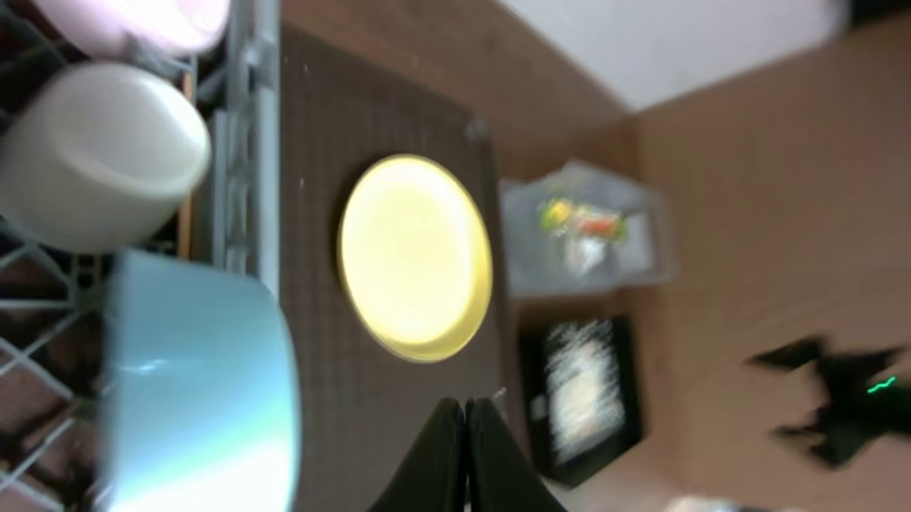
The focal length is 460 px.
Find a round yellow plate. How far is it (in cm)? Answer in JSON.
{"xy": [416, 263], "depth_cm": 43.5}
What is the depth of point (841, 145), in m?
0.799
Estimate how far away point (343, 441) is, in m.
0.349
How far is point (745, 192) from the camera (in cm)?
89.1
